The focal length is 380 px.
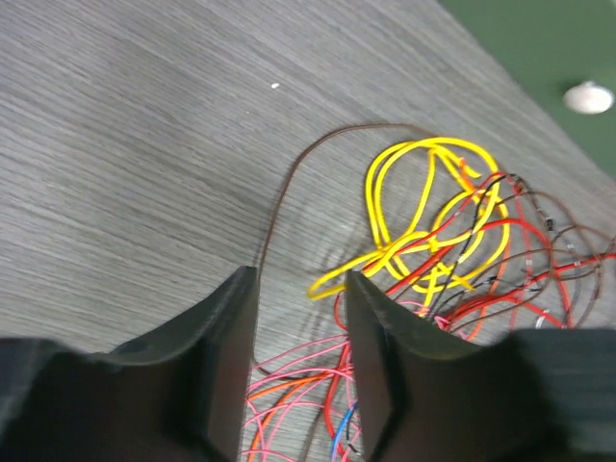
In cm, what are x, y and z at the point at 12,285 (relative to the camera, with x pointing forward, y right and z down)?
(16.1, -12.8, 2.3)

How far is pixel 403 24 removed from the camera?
0.642 ft

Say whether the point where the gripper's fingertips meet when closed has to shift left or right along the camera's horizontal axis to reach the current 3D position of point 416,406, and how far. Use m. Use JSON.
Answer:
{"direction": "right", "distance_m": 0.019}

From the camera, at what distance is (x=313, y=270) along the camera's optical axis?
8.02 inches

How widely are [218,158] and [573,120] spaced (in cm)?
21.2

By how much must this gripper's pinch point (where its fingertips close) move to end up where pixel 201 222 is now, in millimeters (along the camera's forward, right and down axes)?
(32, -48, -23)

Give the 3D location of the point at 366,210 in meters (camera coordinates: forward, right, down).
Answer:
(0.207, 0.031, -0.012)

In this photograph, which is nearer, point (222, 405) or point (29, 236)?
point (222, 405)

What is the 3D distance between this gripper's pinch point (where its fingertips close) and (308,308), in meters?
0.062

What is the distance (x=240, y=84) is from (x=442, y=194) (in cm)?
12.8

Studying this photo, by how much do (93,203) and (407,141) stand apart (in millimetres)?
160

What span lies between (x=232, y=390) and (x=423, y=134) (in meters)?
0.172

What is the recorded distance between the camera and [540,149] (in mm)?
239

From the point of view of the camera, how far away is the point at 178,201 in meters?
0.176

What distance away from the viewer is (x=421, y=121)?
0.684ft

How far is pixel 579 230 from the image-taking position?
26.2 cm

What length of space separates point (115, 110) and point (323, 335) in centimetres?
15.2

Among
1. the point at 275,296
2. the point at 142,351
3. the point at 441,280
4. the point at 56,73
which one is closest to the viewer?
the point at 142,351

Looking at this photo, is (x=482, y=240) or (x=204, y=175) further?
(x=482, y=240)

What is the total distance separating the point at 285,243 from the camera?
19.6 centimetres

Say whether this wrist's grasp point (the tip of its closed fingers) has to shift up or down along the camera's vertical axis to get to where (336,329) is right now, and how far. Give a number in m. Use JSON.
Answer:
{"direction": "down", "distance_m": 0.037}

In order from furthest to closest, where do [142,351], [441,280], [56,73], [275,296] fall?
1. [441,280]
2. [275,296]
3. [56,73]
4. [142,351]

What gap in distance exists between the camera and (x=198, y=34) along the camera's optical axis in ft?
0.547

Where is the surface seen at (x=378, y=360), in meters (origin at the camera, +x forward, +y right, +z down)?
(0.078, 0.014, 0.026)

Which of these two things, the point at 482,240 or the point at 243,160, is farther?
the point at 482,240

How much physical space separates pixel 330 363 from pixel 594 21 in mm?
207

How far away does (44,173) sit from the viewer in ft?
0.517
